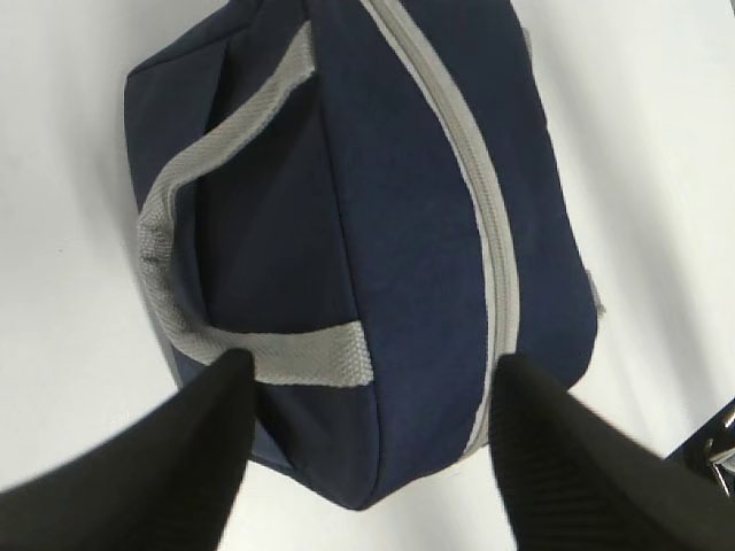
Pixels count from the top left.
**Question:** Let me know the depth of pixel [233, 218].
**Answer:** Depth: 20.4 cm.

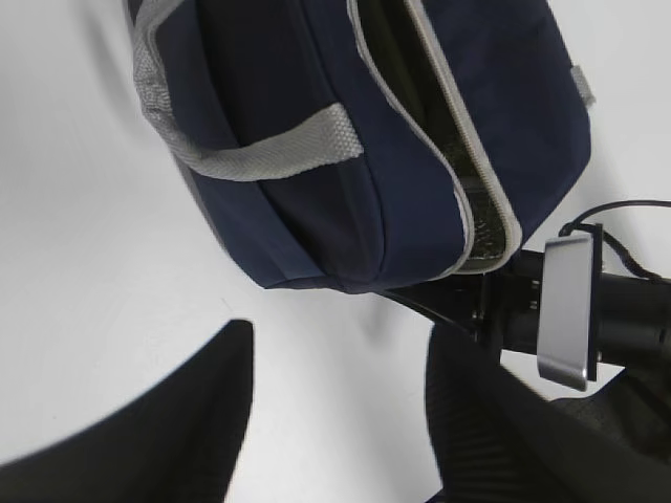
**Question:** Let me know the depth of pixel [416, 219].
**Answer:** Depth: 18.4 cm.

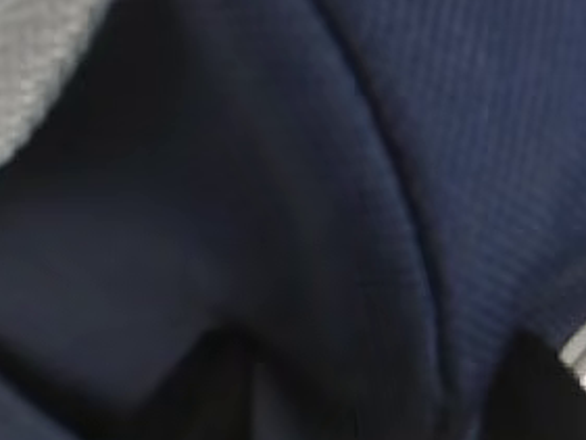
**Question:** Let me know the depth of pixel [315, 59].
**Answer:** Depth: 9.2 cm.

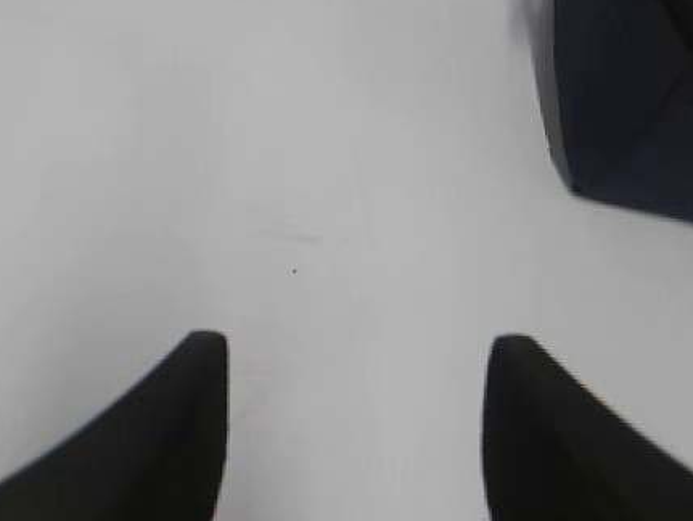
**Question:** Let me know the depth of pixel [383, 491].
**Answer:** Depth: 35.3 cm.

